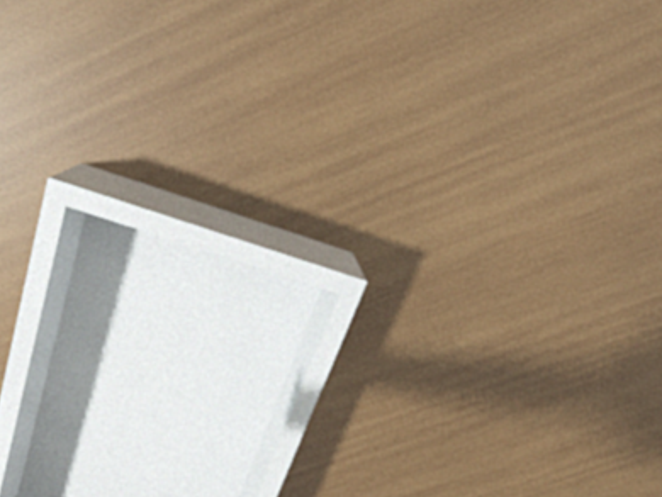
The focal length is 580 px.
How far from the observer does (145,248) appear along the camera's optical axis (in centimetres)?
18.3

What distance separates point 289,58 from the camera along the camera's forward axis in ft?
0.576

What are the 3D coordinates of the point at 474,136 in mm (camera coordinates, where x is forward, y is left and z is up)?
(189, -44, 34)

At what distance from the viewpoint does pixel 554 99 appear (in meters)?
0.188

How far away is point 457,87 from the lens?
184 mm

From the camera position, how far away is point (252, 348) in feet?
0.647

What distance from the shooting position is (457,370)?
0.211 metres

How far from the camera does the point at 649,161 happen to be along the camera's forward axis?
197 mm

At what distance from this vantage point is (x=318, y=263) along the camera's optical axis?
0.546 feet

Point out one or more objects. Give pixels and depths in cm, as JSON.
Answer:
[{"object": "tray", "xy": [158, 384], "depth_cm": 19.7}]
